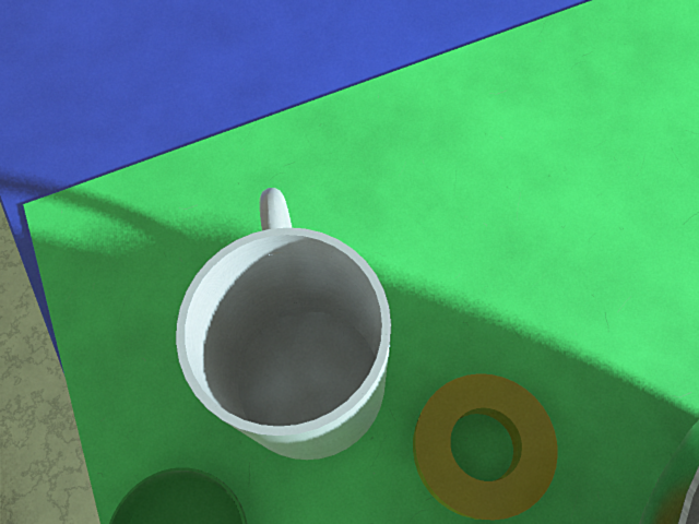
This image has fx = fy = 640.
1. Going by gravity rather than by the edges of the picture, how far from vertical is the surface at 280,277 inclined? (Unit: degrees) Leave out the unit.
0
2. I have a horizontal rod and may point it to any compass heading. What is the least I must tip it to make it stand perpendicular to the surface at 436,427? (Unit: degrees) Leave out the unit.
90
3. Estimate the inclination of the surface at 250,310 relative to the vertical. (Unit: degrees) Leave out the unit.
0
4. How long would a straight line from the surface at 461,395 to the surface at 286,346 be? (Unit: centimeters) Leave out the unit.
9
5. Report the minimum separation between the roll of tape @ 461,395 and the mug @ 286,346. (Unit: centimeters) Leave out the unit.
2
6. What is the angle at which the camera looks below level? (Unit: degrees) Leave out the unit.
68
